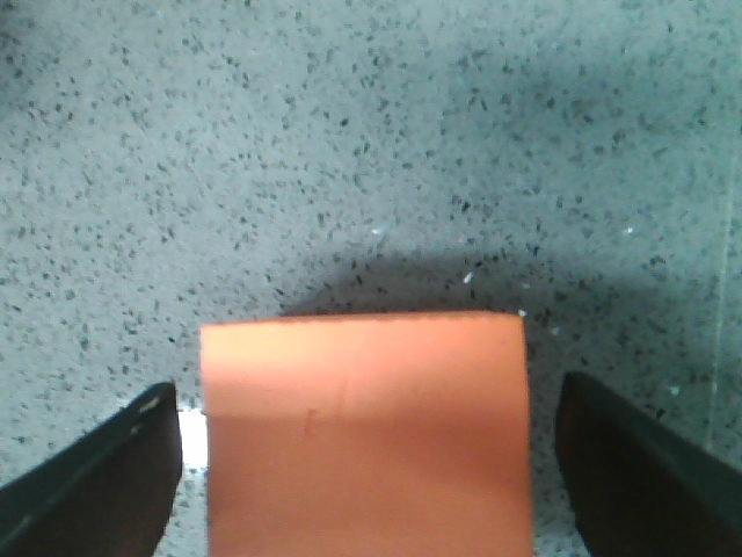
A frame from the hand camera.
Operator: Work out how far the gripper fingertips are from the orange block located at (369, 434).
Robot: approximately 1.6 cm
